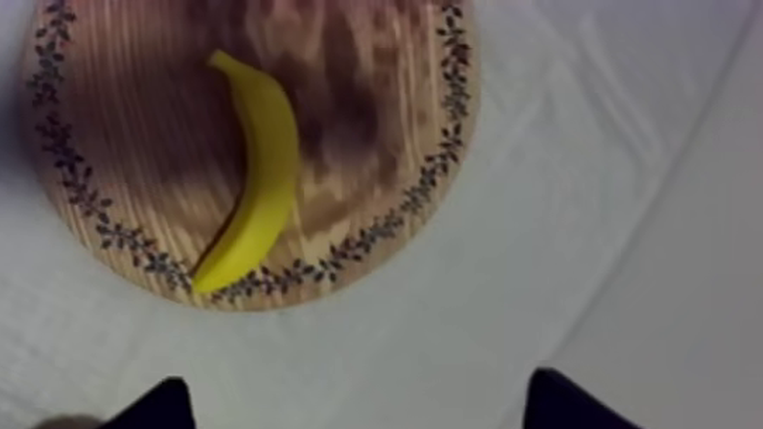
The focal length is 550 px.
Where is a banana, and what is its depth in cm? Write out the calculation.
Pixel: (235, 256)
Opposite edges: (242, 276), (257, 70)
Size in the image = √((257 - 242)² + (276 - 70)²) = 207 px
Physical size ≈ 12.5 cm
Distance from the camera = focal length × physical size / size in the image = 550 × 12.5 / 207 = 33.2 cm
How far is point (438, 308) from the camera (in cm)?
45.1
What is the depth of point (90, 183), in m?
0.29
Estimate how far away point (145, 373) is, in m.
0.36
